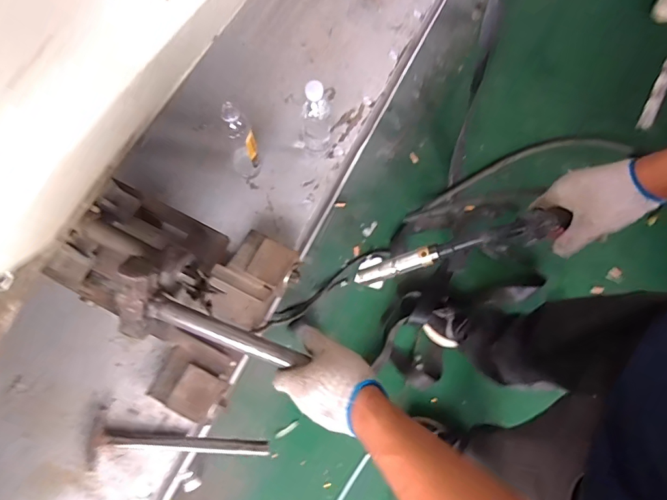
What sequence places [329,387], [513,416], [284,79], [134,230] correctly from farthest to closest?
[513,416]
[284,79]
[134,230]
[329,387]

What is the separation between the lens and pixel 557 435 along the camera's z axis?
570mm

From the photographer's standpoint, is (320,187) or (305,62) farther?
(305,62)

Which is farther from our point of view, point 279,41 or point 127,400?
point 279,41

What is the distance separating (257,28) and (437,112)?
71.1 cm

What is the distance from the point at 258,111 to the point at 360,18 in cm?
36.2

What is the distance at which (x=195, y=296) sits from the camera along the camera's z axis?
603 millimetres

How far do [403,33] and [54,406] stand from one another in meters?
1.07

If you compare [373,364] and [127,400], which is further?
[373,364]

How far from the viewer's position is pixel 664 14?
180.4 cm

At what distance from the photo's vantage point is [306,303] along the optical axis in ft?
4.52

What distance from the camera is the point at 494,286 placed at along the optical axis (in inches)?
54.68

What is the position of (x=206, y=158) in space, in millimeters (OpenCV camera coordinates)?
(-270, -194, 976)

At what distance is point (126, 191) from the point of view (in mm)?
676

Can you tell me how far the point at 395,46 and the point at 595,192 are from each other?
2.347ft

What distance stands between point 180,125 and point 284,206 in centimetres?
30.4

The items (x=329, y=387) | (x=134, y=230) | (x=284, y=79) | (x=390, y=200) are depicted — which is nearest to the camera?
(x=329, y=387)

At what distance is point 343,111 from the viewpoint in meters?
1.03

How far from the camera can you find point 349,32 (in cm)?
110.1

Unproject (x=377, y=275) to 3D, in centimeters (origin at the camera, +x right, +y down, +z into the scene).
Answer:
(5.6, 3.2, 58.3)

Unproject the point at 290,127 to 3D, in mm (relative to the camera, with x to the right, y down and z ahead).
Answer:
(-92, -264, 996)

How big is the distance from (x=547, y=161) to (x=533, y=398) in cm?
77.4

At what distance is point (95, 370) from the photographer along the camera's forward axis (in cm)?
83.6
